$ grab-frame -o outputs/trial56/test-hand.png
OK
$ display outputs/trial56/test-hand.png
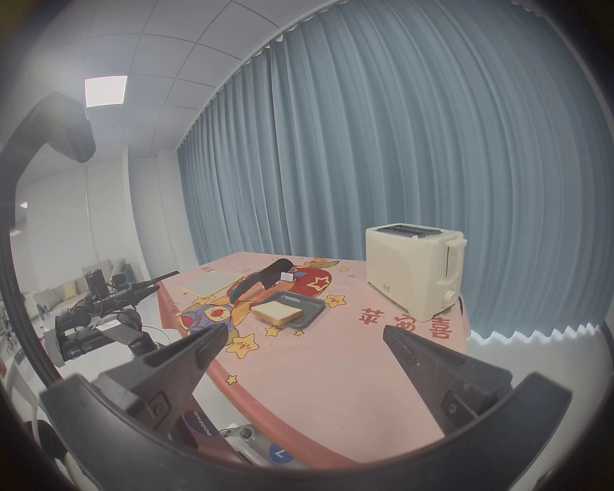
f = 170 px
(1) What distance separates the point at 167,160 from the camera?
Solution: Around 282.0 cm.
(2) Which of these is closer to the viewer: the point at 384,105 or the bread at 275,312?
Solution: I'd say the bread at 275,312.
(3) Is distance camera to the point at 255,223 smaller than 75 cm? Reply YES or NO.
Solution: NO
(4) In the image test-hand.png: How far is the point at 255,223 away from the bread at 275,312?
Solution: My estimate is 157.4 cm.
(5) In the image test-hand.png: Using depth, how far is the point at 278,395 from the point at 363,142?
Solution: I get 122.4 cm.
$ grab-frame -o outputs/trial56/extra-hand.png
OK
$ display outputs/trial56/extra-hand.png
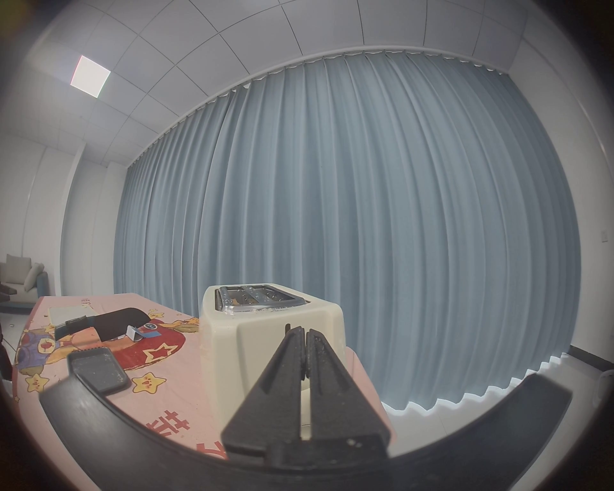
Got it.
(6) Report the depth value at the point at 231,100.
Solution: Around 132.3 cm.
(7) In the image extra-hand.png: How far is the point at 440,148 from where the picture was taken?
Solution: Approximately 71.8 cm.
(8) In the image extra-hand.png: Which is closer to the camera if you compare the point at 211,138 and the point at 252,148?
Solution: That would be the point at 252,148.
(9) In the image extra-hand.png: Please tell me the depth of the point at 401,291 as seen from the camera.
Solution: The point at 401,291 sits about 76.5 cm away.
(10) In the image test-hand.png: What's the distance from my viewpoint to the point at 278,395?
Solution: I'd estimate 18.3 cm.
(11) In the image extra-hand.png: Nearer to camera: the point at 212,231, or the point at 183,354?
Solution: That's the point at 183,354.
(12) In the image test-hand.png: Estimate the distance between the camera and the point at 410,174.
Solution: I'd say 83.1 cm.
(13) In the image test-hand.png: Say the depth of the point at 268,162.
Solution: 140.7 cm, roughly.
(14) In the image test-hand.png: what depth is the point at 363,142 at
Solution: Close to 93.3 cm.
